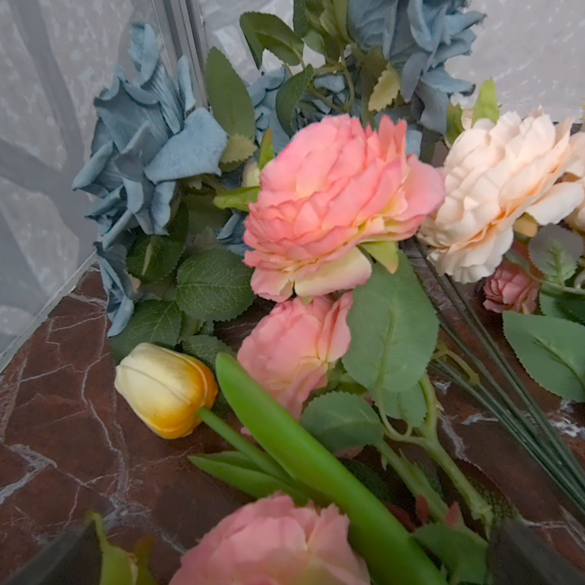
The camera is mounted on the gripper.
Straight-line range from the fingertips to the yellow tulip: 88 mm.
